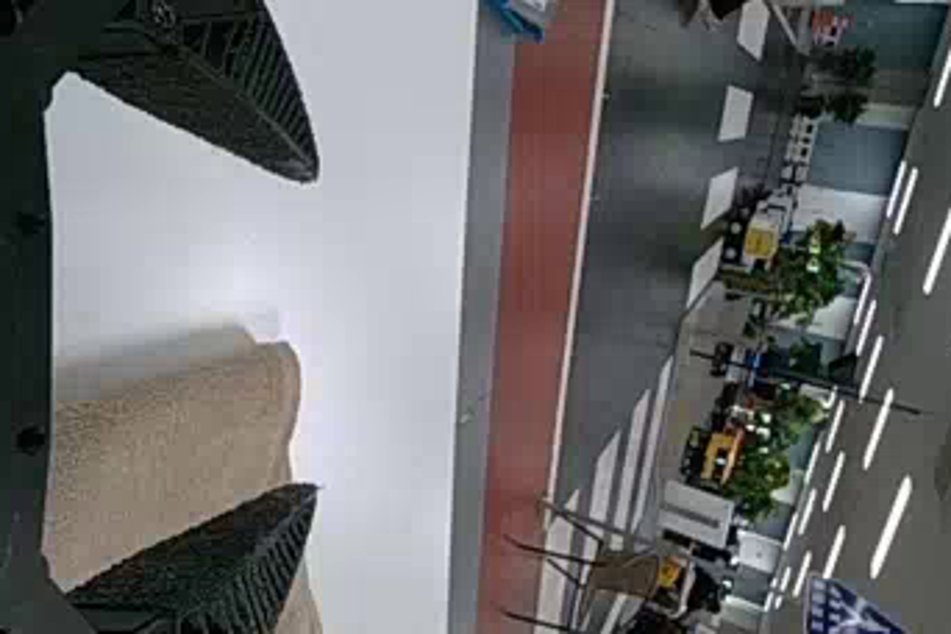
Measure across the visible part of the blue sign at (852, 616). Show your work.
Physical size ≈ 41.0 cm
Edges: (807, 611), (892, 621)
Apparent size = √((892 - 807)² + (621 - 611)²) = 86 px
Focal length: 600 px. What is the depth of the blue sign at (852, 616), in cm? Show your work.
Depth = focal length × physical size / apparent size = 600 × 41.0 / 86 = 286.0 cm
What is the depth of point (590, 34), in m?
2.738
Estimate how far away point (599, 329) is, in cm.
405.0
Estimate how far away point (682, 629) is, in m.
9.681
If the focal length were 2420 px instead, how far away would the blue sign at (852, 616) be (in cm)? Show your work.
Depth = focal length × physical size / apparent size = 2420 × 41.0 / 86 = 1153.7 cm
